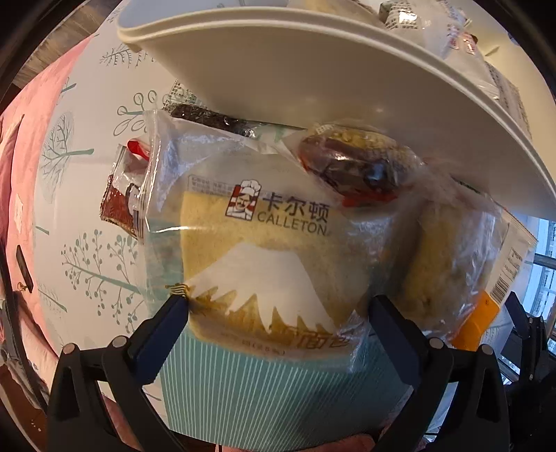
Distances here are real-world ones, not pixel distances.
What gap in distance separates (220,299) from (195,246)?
0.096 ft

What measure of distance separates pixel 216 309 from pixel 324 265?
0.06 metres

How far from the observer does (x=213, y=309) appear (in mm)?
102

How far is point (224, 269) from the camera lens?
0.10 m

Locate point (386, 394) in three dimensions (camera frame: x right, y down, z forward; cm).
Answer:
(9.1, 13.0, 12.3)

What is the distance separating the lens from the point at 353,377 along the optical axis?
0.12 meters

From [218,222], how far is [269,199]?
2.7cm

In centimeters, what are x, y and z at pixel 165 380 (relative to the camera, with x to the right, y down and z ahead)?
(-8.7, 11.3, 12.3)

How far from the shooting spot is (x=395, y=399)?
4.88 inches

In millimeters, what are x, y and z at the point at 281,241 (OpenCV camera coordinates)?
(2, 2, 99)

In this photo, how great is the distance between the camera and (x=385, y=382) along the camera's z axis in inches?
4.78

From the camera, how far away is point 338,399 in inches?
4.82

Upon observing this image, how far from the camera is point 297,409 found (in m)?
0.12

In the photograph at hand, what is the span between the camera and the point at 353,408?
0.12 metres

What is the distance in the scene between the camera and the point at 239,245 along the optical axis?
10.2cm
